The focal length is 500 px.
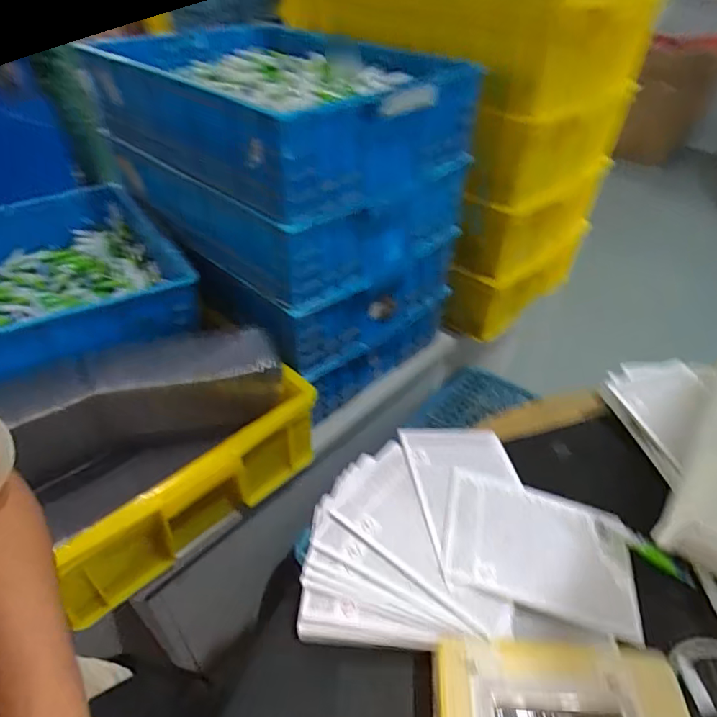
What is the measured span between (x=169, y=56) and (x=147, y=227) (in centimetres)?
27.3

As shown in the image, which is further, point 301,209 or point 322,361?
point 322,361

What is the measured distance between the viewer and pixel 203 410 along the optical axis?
0.643 m

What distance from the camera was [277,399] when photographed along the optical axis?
66.6 cm

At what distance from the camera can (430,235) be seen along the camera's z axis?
0.789 meters

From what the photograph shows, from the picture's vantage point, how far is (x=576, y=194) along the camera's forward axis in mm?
896

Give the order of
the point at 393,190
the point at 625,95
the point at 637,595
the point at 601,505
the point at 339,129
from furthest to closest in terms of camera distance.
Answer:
the point at 625,95, the point at 393,190, the point at 339,129, the point at 601,505, the point at 637,595

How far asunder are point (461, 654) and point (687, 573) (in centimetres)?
23.1

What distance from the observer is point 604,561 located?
0.453m

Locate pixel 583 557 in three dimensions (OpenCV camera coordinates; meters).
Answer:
(0.202, 0.179, 0.451)

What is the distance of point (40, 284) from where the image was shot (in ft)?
2.628

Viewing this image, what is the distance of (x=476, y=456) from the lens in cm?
52.2

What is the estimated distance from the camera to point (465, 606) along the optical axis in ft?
1.321

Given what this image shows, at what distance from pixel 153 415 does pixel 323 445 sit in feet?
0.988

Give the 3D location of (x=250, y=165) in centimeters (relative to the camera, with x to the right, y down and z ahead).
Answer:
(-12.4, -22.2, 57.7)

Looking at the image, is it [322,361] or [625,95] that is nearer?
[322,361]

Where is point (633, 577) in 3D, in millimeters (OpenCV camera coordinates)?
(247, 197, 451)

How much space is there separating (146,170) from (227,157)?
23.4 cm

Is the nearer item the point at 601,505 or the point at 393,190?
the point at 601,505

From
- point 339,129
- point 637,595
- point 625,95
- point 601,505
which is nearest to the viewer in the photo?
point 637,595

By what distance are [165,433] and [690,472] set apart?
0.584 m

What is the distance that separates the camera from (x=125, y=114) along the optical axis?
71.7 centimetres

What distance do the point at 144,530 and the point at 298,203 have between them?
1.345 ft
